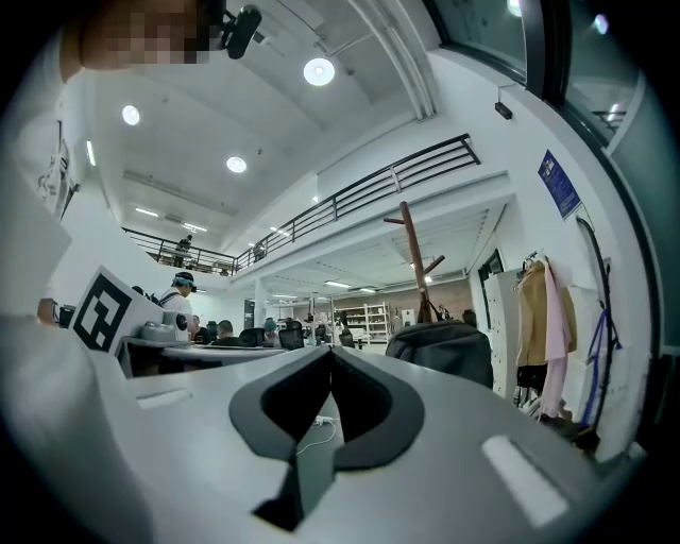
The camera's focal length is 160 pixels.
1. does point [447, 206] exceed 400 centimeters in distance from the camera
Nope
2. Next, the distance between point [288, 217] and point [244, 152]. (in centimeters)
~266.6 centimeters
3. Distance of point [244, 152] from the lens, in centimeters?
~383.2 centimeters
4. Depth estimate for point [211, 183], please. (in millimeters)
~4542 millimeters
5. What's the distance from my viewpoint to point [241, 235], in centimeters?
~631.3 centimeters
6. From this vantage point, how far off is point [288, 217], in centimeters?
~574.6 centimeters
